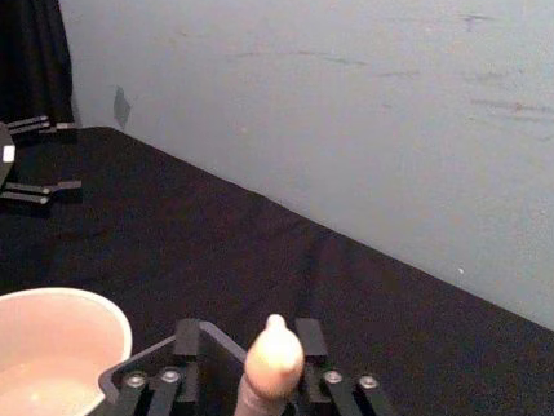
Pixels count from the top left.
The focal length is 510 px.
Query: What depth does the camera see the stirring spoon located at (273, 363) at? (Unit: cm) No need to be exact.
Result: ~14 cm
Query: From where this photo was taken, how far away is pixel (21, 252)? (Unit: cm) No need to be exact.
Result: ~51 cm
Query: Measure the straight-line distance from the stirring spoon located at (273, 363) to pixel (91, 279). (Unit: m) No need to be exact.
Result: ~0.37 m
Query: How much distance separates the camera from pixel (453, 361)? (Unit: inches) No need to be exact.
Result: ~15 in
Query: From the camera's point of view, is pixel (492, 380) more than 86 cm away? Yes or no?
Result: no
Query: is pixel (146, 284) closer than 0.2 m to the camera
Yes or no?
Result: no
